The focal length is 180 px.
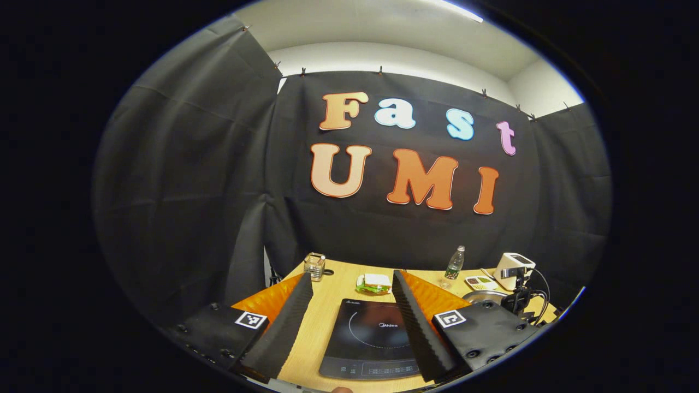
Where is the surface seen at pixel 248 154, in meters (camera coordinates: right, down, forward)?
(-0.502, -0.243, 0.740)

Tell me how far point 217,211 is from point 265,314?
2.305 feet

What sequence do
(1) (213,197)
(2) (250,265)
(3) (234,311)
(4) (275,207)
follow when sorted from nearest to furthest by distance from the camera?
(3) (234,311), (1) (213,197), (2) (250,265), (4) (275,207)

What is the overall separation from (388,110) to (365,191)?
536 millimetres

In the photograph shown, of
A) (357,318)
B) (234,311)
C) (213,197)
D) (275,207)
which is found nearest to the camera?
(234,311)

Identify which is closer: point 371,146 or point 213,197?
point 213,197

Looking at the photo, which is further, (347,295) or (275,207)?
(275,207)

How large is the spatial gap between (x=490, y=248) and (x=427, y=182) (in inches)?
24.46

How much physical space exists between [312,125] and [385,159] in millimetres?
467

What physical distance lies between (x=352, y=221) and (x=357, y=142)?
1.538ft

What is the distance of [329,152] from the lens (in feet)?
2.912

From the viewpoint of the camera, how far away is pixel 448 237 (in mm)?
822

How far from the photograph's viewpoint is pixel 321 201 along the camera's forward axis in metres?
0.929

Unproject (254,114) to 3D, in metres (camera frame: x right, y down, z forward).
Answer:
(-0.495, -0.497, 0.720)

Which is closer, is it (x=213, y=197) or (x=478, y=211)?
(x=213, y=197)

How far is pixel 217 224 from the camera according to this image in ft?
1.868

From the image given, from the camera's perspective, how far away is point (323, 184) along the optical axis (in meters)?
0.913

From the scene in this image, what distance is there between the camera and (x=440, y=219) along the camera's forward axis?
2.692 feet

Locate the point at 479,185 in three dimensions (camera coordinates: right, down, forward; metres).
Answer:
(0.704, -0.078, 0.752)

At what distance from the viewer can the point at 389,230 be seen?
87.8 cm

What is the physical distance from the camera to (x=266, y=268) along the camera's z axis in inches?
34.82

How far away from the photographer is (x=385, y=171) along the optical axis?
847mm

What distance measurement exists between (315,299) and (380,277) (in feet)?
0.948
